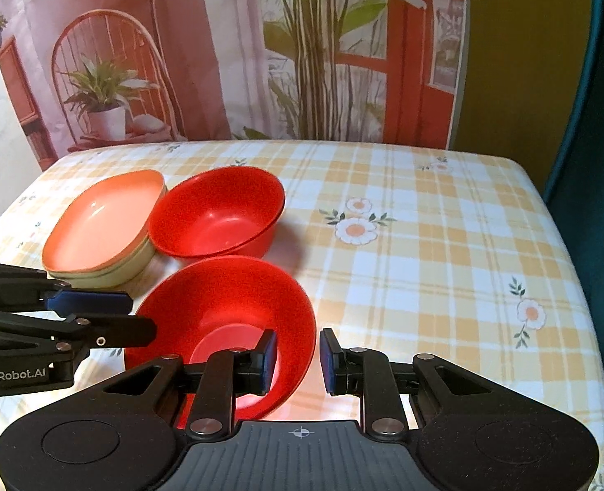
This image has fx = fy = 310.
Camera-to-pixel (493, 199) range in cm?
31.8
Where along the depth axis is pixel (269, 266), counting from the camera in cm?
18.8
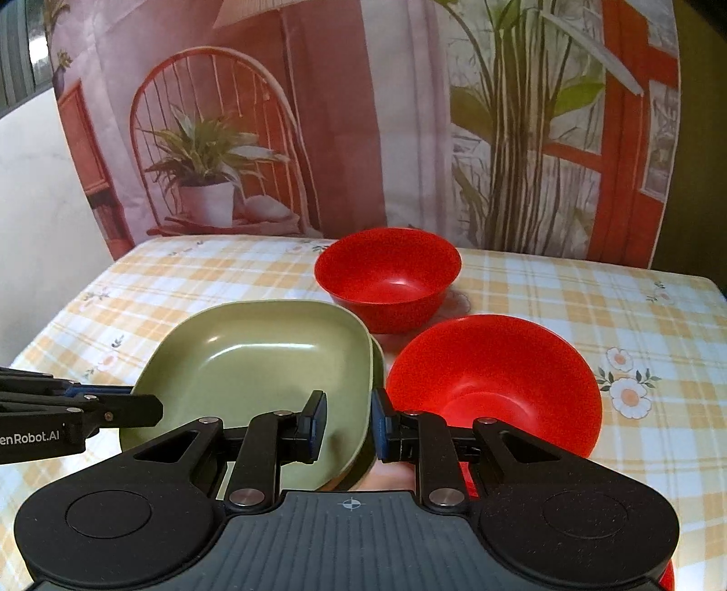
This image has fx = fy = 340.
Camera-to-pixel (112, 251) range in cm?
82.8
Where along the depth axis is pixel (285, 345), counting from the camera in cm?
21.8
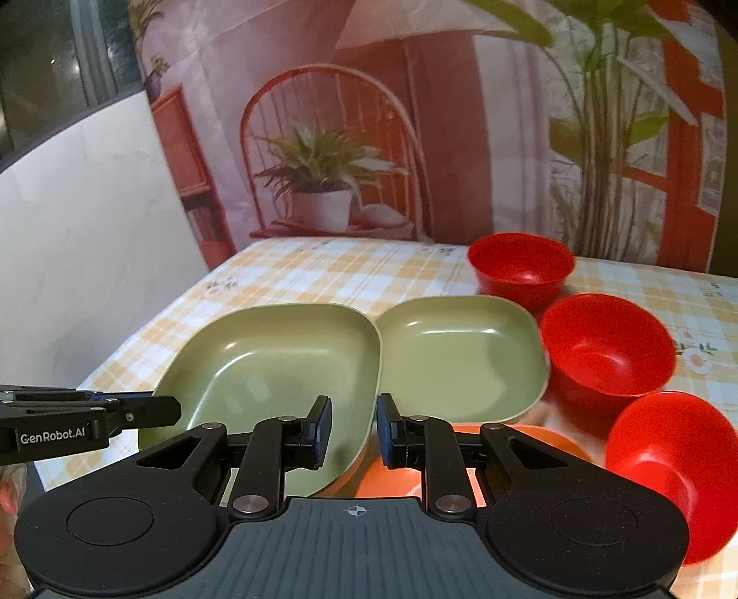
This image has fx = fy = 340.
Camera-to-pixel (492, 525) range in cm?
4.8
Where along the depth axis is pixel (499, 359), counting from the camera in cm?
28.2
